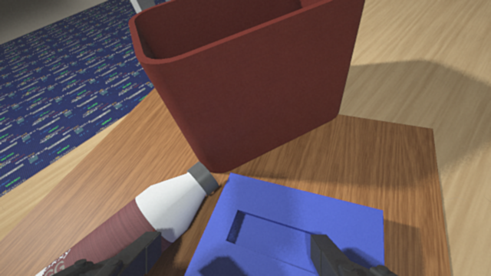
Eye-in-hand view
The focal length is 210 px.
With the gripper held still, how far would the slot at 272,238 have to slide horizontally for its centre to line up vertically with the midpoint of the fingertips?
0.9 inches
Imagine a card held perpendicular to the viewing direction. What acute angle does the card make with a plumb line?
49 deg
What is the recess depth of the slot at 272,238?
0.2 inches
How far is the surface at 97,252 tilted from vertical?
74 deg
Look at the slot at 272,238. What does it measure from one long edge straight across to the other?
1.0 inches
